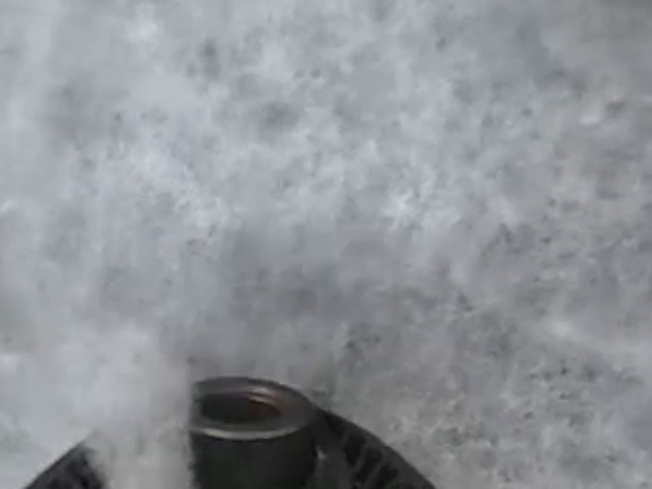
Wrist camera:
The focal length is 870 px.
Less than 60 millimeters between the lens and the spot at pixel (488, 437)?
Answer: no
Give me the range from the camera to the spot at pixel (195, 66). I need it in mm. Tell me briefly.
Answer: Close to 112 millimeters.
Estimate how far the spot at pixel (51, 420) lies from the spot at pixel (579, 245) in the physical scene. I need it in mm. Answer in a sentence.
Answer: It's about 77 millimeters.
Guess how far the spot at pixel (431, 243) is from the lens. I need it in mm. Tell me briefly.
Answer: Approximately 118 millimeters.
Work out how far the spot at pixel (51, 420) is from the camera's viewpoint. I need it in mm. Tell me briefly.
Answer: Close to 121 millimeters.
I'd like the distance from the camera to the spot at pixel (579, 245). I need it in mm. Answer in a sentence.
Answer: I'd say 118 millimeters.
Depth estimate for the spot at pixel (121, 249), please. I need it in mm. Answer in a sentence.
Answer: It's about 117 millimeters away.
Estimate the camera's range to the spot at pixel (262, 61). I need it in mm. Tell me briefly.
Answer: Somewhere near 112 millimeters.
